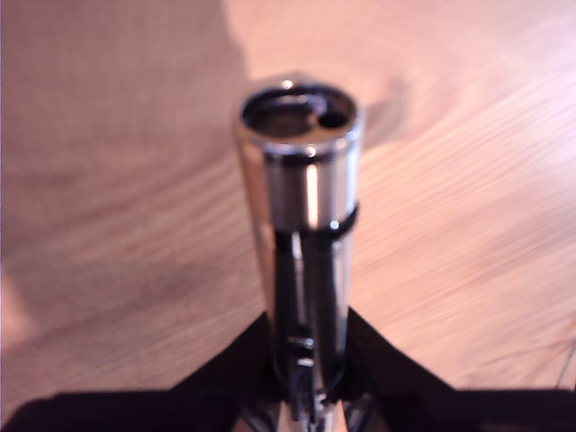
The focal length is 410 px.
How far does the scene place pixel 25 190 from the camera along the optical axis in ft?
0.407

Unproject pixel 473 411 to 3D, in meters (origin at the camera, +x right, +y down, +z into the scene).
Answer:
(0.023, 0.024, 0.053)

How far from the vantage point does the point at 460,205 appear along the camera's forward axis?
0.625 feet

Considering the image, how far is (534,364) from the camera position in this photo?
258mm

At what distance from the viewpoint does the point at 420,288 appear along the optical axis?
0.651 ft

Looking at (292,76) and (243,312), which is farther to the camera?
(243,312)

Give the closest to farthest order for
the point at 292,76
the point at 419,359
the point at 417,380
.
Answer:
1. the point at 417,380
2. the point at 292,76
3. the point at 419,359

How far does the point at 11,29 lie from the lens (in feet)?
0.365

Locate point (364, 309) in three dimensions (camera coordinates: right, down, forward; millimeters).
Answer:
(31, 40, 189)

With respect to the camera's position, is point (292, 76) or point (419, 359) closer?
point (292, 76)

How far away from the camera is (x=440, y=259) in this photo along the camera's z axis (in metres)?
0.197

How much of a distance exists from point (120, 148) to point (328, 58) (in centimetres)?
7.8

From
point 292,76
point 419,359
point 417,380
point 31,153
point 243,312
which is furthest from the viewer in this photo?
point 419,359

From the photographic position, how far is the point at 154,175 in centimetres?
13.6

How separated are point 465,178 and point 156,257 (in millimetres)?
138

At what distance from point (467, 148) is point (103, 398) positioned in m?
0.171

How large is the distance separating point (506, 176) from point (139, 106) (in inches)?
6.45

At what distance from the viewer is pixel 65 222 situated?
131mm

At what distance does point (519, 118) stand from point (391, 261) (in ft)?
0.288

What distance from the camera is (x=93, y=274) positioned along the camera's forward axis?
0.456 feet

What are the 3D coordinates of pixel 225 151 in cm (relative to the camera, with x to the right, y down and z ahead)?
(-2.5, -2.5, 14.3)

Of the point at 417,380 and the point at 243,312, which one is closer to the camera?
the point at 417,380
